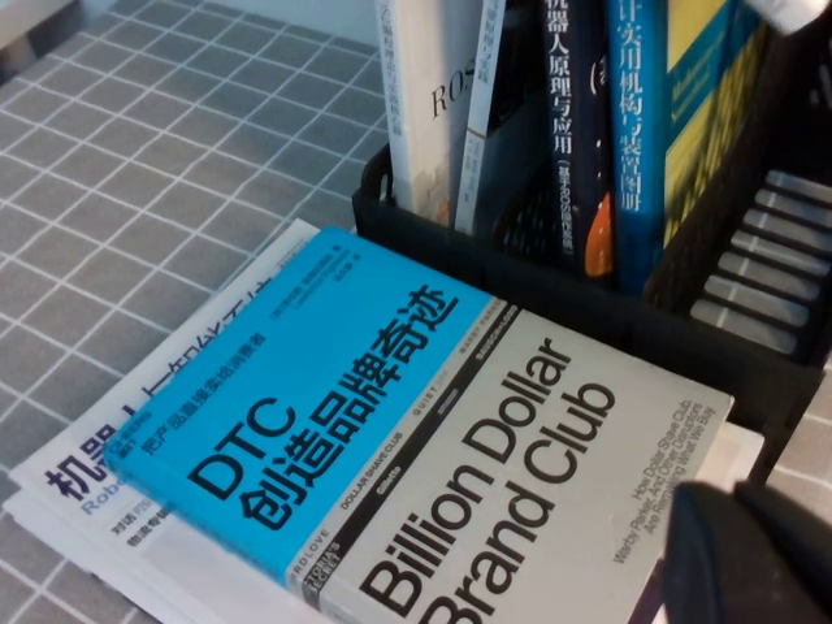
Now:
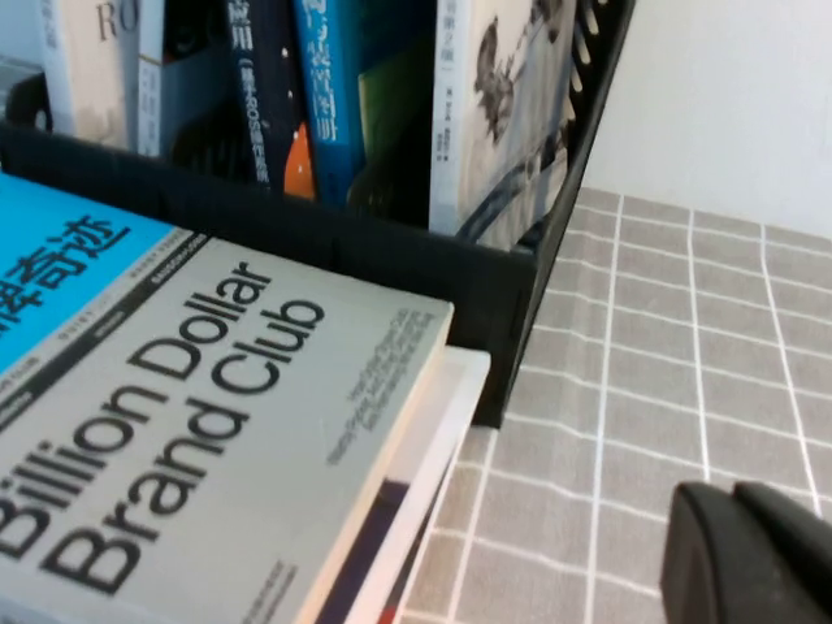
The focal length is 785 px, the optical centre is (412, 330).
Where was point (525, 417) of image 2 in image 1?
[793, 470]
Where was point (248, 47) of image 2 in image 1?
[566, 151]
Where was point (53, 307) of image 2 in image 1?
[407, 382]
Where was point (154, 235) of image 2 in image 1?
[476, 307]
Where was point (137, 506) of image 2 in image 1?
[477, 582]
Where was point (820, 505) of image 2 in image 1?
out of view
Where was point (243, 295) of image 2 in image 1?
[548, 376]
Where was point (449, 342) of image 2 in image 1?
[726, 417]
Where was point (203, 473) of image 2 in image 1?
[521, 558]
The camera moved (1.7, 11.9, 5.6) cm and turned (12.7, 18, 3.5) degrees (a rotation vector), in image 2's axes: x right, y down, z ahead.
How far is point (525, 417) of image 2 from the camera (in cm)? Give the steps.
Match in image 1: (793, 470)
Lens distortion: small
Corrected for the turn = (793, 470) rotated by (-12.7, -18, -3.5) degrees = (546, 622)
Parallax in y = 622 - 417 = 205 px
Pixels from centre = 622 - 330 = 292 px
Depth = (focal length * move down - pixels from centre * move ahead) / parallax = (785 * 11.9 - 292 * 5.6) / 205 = (9341.5 - 1635.2) / 205 = 7706.3 / 205 = 37.6 cm
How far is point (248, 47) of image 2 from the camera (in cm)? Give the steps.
Match in image 1: (566, 151)
Lens distortion: small
Corrected for the turn = (566, 151) rotated by (-12.7, -18, -3.5) degrees = (310, 329)
Parallax in y = 329 - 47 = 282 px
Pixels from centre = 329 - 330 = -1 px
Depth = (focal length * move down - pixels from centre * move ahead) / parallax = (785 * 11.9 - (-1) * 5.6) / 282 = (9341.5 - (-5.6)) / 282 = 9347.1 / 282 = 33.1 cm
